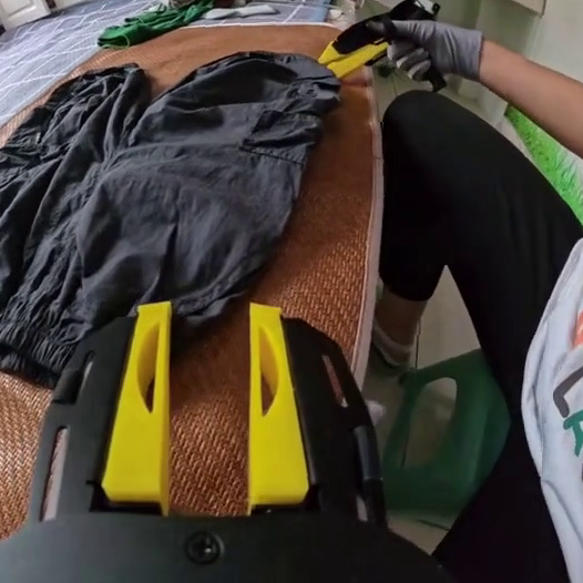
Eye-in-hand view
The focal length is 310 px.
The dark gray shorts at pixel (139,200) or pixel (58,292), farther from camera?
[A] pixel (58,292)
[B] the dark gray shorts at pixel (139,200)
[B] the dark gray shorts at pixel (139,200)
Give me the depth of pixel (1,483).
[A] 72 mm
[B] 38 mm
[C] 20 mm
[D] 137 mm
[D] 137 mm
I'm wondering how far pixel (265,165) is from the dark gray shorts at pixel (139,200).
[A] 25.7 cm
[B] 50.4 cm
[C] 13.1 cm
[C] 13.1 cm
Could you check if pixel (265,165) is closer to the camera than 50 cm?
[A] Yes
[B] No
[A] Yes
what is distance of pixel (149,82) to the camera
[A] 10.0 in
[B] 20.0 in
[B] 20.0 in
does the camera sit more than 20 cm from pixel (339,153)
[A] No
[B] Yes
[B] Yes
